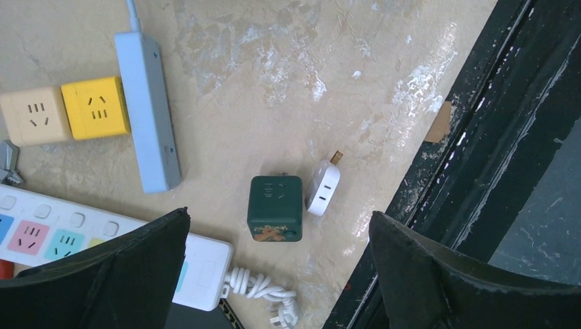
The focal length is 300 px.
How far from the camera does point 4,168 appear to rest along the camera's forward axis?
14.24 inches

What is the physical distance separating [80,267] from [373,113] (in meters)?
0.326

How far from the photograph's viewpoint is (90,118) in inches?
11.86

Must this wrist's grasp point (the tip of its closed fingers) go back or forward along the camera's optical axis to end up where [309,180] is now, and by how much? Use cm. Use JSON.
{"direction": "forward", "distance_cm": 21.7}

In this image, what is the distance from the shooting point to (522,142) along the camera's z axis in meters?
0.351

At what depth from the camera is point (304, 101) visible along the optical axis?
35.1cm

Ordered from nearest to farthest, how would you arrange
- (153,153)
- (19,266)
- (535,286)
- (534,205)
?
(535,286)
(153,153)
(534,205)
(19,266)

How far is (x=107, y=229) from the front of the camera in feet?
1.135

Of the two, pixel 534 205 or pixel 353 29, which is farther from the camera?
pixel 534 205

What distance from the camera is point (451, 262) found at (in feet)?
0.273

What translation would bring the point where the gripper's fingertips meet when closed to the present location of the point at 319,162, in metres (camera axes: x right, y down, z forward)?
(0.038, -0.030, 0.213)

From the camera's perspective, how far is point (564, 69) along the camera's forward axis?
337mm

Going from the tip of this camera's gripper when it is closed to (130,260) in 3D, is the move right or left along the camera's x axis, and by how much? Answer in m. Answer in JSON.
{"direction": "left", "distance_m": 0.043}

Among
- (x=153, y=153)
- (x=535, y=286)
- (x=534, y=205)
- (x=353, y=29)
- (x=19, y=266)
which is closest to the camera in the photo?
(x=535, y=286)

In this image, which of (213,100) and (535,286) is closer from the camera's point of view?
(535,286)

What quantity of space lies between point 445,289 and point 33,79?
0.477 meters

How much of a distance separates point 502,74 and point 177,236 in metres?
0.390

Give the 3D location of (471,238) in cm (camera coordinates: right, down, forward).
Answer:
(22.3, 9.0, 37.0)

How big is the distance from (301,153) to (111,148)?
0.238 metres

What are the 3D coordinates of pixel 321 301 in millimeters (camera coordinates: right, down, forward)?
(35, 178, 390)

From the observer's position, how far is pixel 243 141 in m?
0.361

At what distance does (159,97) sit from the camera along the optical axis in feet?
1.066

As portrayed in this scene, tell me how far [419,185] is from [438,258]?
324mm

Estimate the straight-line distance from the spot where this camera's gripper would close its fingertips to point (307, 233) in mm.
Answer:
237

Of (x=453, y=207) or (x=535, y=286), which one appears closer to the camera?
(x=535, y=286)

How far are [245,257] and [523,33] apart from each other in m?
0.428

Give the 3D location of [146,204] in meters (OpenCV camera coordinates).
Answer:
(-0.190, 0.048, 0.376)
